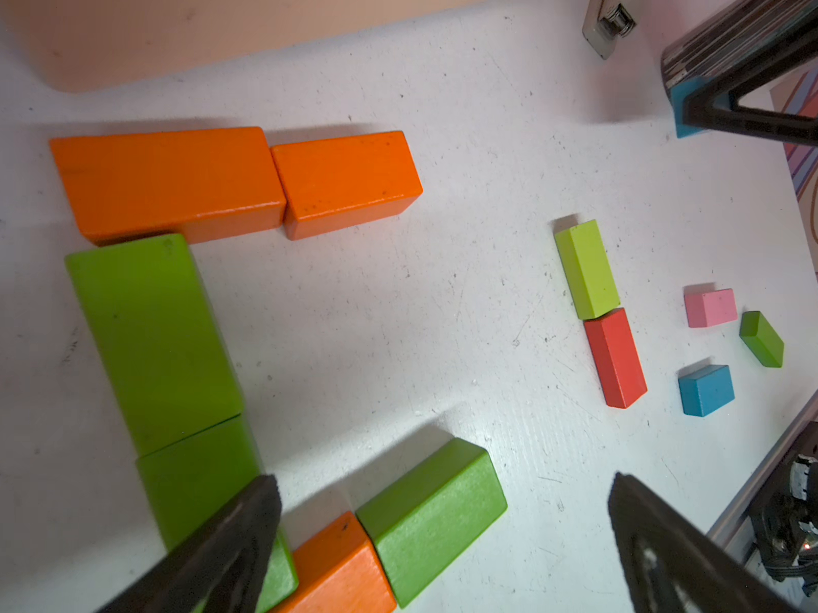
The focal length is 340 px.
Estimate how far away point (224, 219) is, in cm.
12.1
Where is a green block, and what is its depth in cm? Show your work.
Location: (432, 514)
Opposite edges: (379, 559), (496, 472)
Size in the image = √((496 − 379)² + (559 − 472)²) = 146 px
Real size ≈ 5.9 cm
Distance from the camera = focal length × real size ÷ size in the image = 340 × 5.9 ÷ 146 = 13.7 cm
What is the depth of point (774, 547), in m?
0.315
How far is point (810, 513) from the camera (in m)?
0.336
